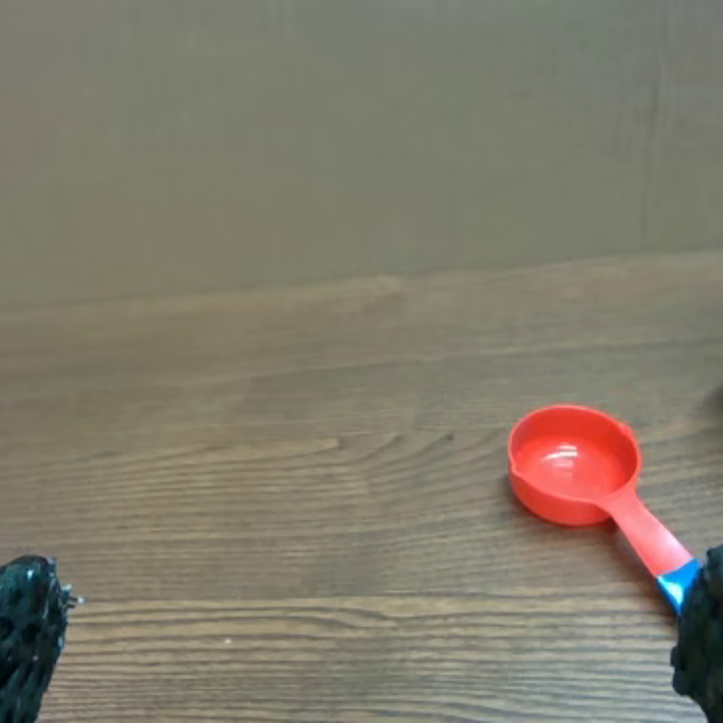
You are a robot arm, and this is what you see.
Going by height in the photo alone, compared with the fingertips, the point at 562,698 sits lower.
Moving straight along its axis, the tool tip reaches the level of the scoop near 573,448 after 8.7 in.
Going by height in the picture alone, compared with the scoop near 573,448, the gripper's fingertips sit lower.
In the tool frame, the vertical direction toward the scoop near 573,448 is down.
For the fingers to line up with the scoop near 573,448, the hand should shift 4.0 in right.
